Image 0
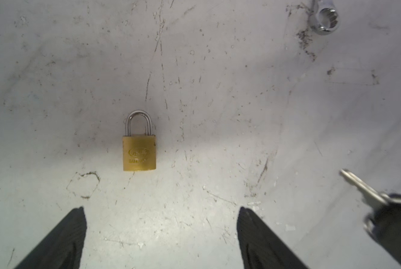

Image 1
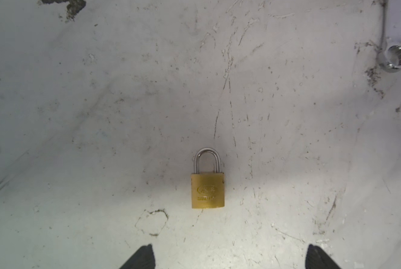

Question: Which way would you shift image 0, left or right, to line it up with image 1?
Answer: Right.

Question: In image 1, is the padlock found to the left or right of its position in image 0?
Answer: Right.

